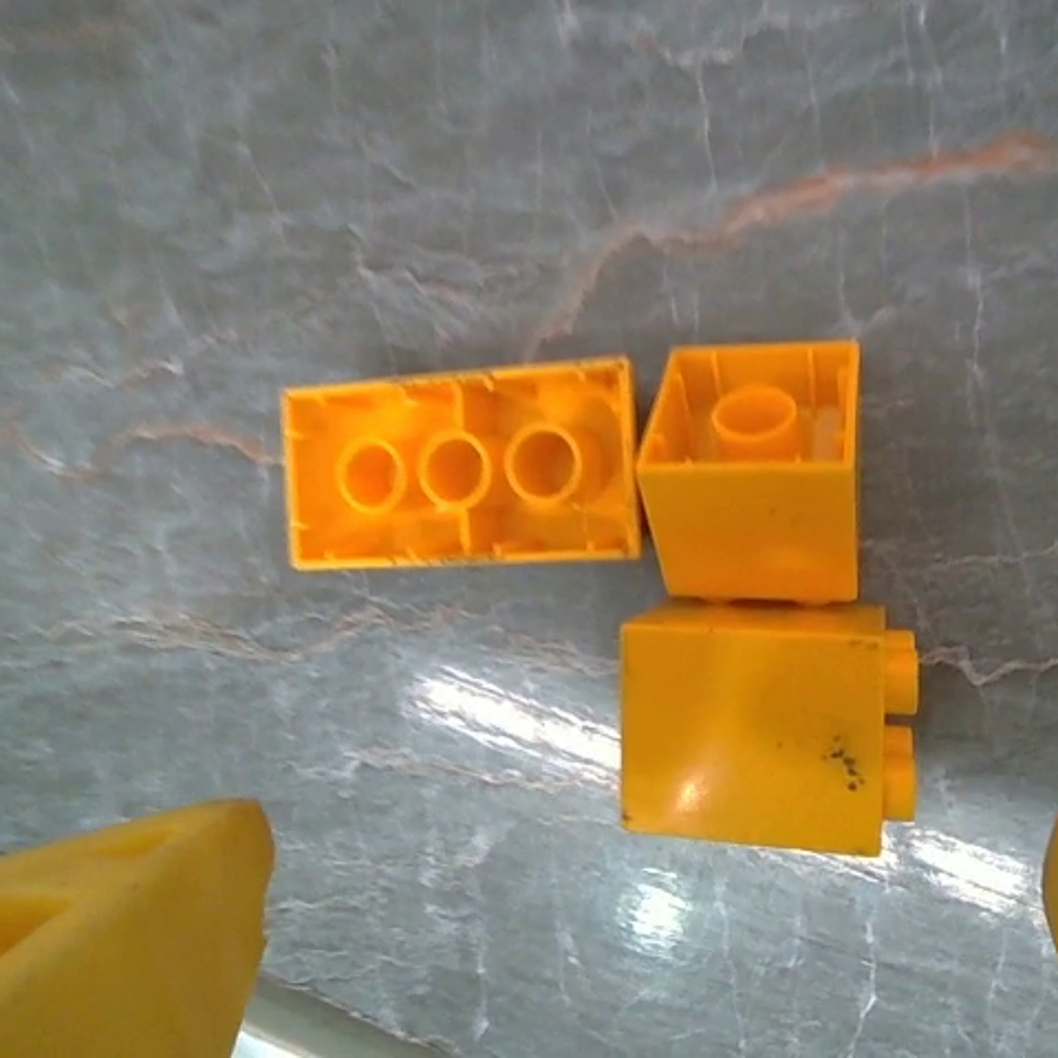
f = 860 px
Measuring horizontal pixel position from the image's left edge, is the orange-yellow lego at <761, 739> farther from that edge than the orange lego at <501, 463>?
yes

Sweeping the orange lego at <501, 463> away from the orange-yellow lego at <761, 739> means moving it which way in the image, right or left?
left

